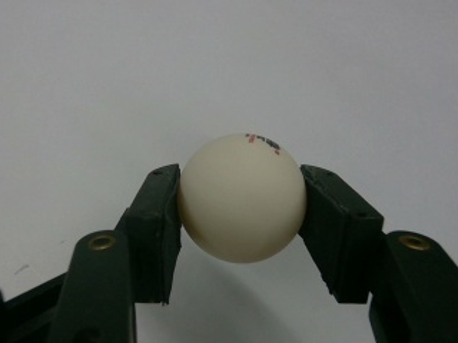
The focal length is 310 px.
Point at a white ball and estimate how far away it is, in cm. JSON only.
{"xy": [242, 196], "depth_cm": 7.7}
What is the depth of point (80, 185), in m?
0.157
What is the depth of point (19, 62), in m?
0.189
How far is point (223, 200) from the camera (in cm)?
7.8
